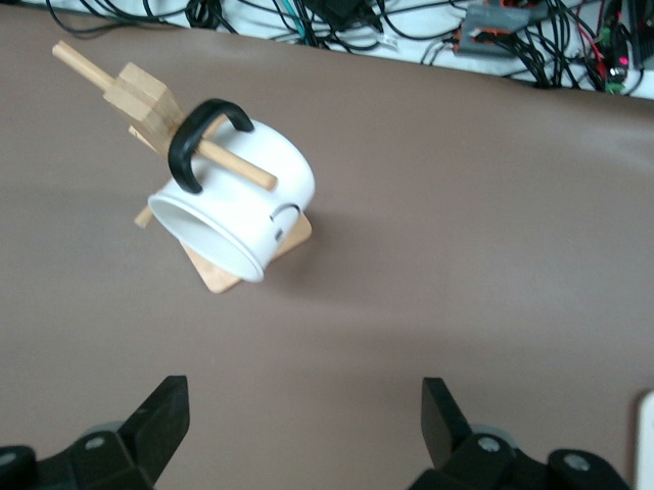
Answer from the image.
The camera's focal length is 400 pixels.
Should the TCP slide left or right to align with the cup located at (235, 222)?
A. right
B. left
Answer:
B.
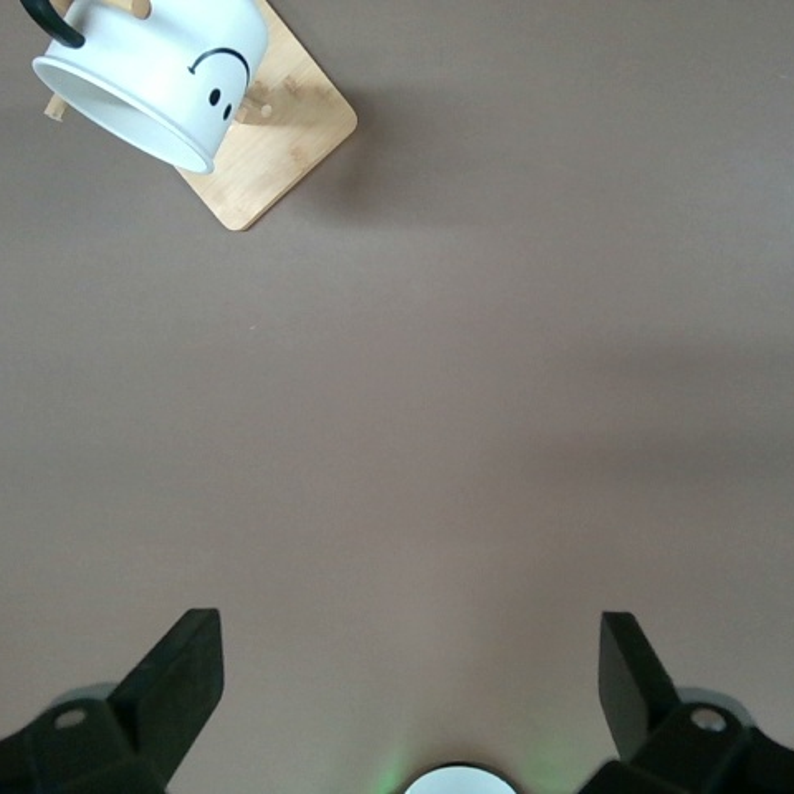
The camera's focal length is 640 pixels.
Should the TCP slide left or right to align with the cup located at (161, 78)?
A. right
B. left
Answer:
B.
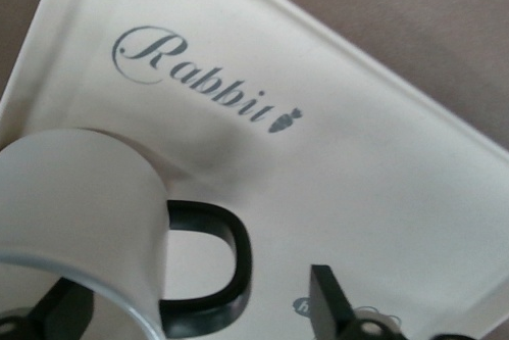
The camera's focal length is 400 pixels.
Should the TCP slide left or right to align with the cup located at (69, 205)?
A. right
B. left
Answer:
B.
